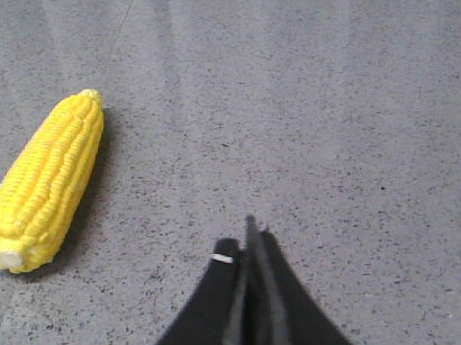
With respect to the gripper tips, the lateral displacement of the corn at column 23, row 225 is 12.6cm to the left.
Only counting the approach direction, the corn is forward of the fingertip plane by 17.7cm.
